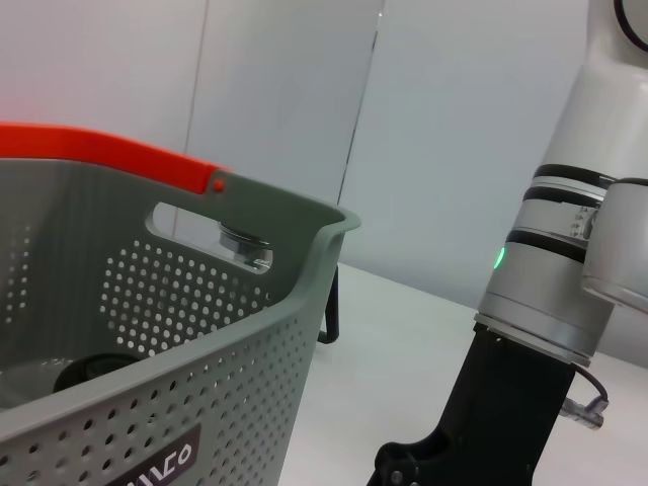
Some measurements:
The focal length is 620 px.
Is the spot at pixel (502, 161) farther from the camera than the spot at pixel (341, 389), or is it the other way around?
the spot at pixel (502, 161)
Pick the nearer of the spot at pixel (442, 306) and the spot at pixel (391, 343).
the spot at pixel (391, 343)
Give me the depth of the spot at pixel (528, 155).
about 0.891 m
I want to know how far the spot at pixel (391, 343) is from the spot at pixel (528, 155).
about 0.373 m
